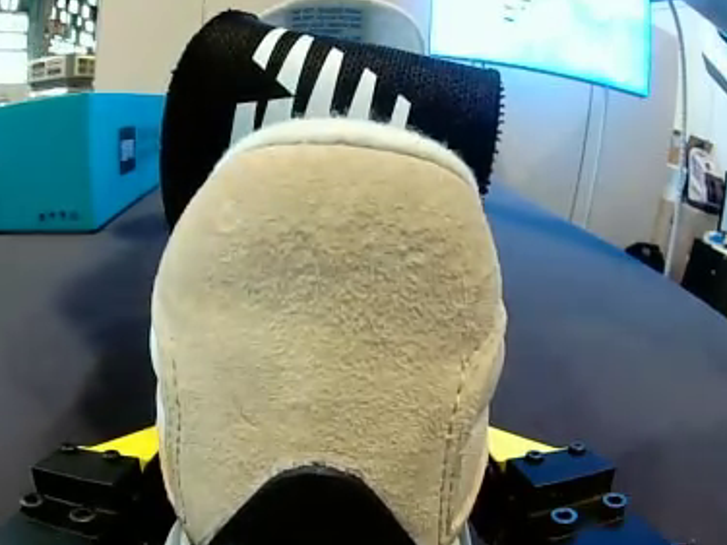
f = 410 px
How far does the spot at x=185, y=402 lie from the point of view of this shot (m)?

Around 0.060 m.

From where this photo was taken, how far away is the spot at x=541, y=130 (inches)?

Around 84.8 in.

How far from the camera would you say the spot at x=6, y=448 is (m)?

Around 0.108 m.

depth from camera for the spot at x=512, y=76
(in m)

Around 2.015 m.

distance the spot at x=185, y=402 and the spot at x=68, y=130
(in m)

Around 0.374 m.

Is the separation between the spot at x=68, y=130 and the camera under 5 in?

No.

